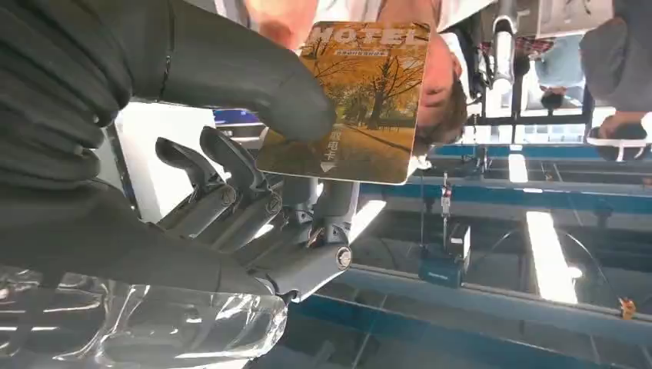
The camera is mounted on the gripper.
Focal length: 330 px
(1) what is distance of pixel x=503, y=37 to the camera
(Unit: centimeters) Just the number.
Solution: 169.3
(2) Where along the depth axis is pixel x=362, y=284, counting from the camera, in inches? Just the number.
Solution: 98.8
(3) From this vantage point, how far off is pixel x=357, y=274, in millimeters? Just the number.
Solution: 2499
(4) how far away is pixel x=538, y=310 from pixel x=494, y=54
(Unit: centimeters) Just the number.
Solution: 148.9
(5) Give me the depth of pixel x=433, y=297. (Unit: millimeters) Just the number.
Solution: 2261
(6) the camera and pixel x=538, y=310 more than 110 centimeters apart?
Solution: Yes
